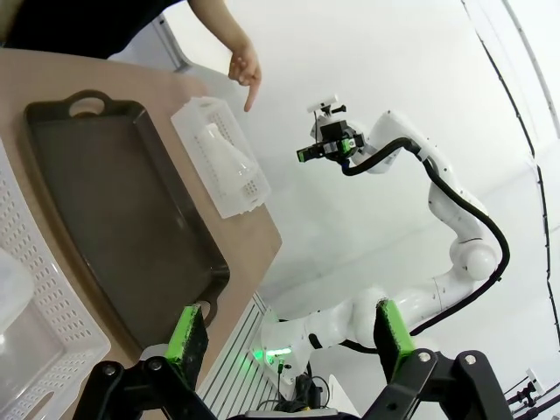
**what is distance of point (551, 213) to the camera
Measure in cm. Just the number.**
129.6

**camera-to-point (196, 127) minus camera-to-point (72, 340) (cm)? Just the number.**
39.0

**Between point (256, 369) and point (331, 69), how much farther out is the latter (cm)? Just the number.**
43.6

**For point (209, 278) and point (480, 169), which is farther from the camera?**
point (480, 169)

